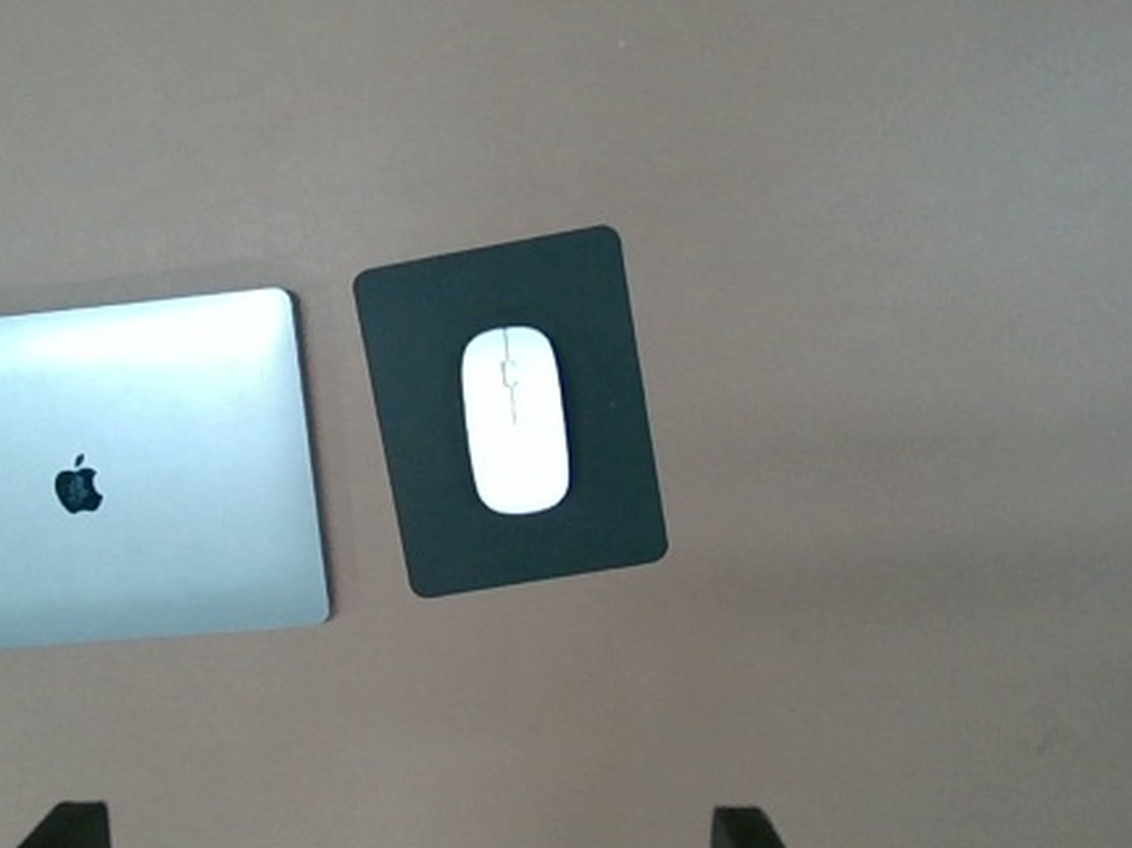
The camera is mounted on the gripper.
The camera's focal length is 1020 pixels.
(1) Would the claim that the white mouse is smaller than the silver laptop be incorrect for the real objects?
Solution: No
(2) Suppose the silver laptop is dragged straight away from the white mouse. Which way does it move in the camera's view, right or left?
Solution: Left
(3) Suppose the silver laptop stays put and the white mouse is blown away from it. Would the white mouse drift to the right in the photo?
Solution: Yes
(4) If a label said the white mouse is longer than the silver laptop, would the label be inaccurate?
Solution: Yes
